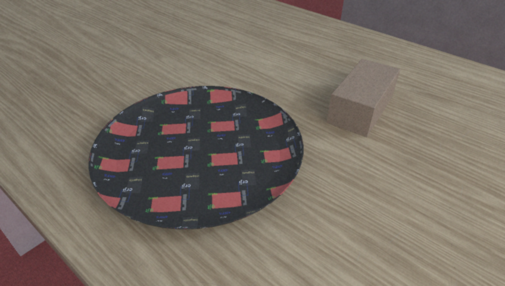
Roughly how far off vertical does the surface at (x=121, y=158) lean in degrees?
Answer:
90
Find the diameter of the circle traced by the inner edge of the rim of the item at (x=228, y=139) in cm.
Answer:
26.7
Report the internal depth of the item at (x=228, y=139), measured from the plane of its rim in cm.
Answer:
1.5
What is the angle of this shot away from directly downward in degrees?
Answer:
49
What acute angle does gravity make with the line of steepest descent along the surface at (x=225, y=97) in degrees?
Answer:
67
